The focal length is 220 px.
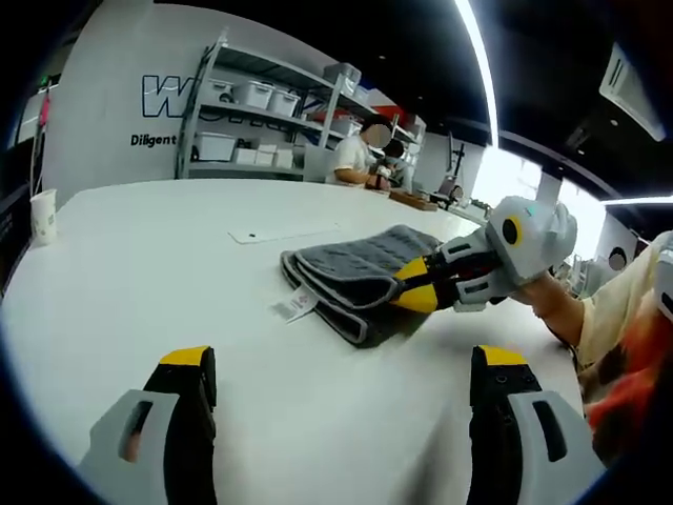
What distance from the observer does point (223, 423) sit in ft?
0.300

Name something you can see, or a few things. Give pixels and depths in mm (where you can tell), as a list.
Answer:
- grey folded towel (352, 271)
- white table (158, 274): 194 mm
- small white label (296, 306): 221 mm
- paper cup (44, 216)
- seated person (352, 156): 1522 mm

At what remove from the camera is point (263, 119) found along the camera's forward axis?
2303 millimetres

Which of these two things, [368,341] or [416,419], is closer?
[416,419]

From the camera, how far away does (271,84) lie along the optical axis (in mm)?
2104

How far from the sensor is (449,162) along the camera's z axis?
6.017 ft

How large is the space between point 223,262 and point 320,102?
11.026 ft

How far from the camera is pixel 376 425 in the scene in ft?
0.383

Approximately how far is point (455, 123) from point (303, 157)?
447.7 centimetres

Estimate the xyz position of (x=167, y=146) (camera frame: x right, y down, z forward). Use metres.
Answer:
(-1.781, -1.086, 1.585)

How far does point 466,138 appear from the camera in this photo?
197.58 inches

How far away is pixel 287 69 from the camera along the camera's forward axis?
1698 mm

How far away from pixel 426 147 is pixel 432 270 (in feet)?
22.395

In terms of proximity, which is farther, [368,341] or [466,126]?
[466,126]

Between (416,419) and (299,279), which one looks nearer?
(416,419)

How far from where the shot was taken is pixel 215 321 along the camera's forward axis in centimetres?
16.9

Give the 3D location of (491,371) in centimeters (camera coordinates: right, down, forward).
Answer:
(6.8, 5.4, 7.2)

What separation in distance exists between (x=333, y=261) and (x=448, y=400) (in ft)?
0.708
